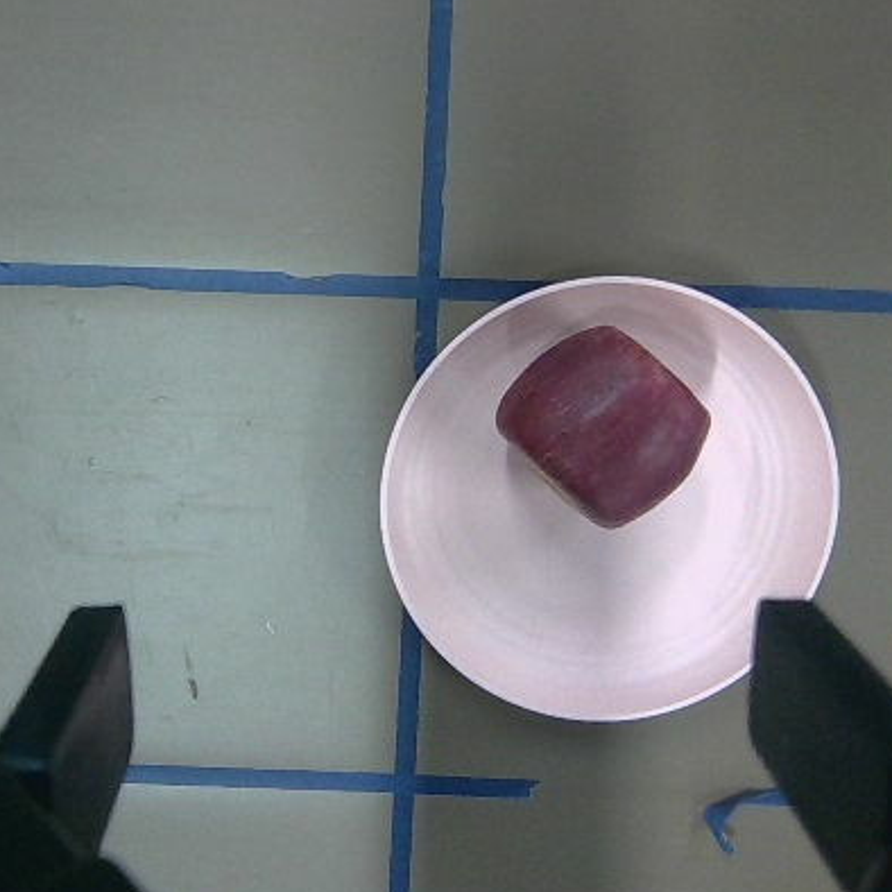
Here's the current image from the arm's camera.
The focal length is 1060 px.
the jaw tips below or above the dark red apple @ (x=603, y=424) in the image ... below
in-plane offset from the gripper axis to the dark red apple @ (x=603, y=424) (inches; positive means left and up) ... -3.0, -1.2
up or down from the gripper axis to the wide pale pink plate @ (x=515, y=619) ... down
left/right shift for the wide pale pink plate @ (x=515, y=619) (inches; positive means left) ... -2.0
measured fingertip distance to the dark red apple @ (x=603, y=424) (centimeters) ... 26.1
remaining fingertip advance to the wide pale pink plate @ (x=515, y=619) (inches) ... 12.2
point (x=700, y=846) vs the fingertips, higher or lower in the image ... lower
